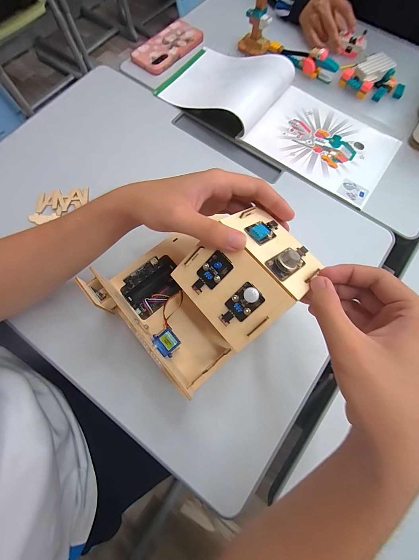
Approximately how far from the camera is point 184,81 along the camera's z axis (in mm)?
498

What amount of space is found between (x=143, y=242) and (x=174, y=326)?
17.2 centimetres

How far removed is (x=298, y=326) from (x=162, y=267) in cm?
21.6

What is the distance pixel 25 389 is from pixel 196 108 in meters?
0.556

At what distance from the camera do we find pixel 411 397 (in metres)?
0.155

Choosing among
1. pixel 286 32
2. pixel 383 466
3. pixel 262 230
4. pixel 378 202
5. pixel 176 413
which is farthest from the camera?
pixel 286 32

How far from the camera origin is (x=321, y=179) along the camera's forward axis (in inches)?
17.14

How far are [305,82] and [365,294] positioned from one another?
1.690 feet

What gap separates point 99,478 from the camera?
1.555 ft

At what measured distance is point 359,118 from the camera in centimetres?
48.3

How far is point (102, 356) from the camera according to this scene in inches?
13.59

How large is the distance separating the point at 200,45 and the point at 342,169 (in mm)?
425

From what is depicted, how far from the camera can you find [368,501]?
0.160 meters

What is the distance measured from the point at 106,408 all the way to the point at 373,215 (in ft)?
1.706

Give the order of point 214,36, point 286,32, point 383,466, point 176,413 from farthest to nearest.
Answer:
1. point 214,36
2. point 286,32
3. point 176,413
4. point 383,466

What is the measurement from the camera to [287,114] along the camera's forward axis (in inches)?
18.46

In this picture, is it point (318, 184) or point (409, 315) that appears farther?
point (318, 184)

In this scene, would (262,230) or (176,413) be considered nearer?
(262,230)

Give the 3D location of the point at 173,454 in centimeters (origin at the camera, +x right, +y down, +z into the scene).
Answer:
(-4.7, 22.5, 31.0)

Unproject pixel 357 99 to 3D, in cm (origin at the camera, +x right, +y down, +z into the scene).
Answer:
(30.2, -36.8, 49.1)

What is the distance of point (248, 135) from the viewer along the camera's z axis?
0.449 metres

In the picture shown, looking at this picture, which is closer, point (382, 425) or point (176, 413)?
point (382, 425)

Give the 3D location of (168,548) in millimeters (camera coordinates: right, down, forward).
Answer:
(-122, 796, 712)
